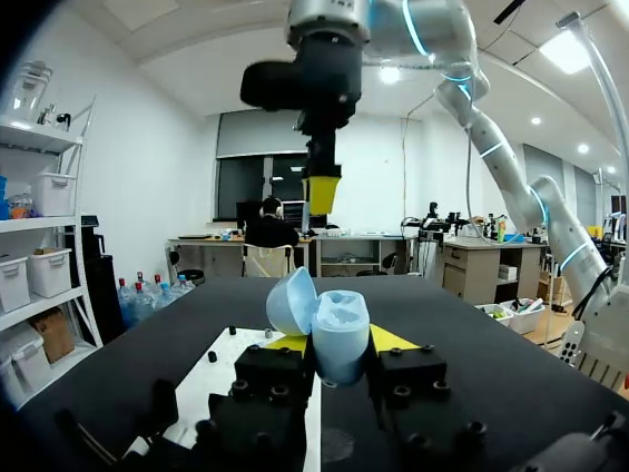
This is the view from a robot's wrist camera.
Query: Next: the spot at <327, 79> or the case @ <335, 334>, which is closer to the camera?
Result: The case @ <335, 334>.
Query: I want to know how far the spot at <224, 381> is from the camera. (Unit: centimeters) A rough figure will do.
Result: 21cm.
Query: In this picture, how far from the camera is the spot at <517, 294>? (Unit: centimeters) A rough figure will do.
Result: 143cm.
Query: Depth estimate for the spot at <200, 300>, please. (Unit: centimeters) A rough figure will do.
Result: 49cm.
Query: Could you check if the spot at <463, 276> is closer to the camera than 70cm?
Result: Nope.
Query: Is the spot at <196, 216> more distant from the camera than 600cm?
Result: Nope.
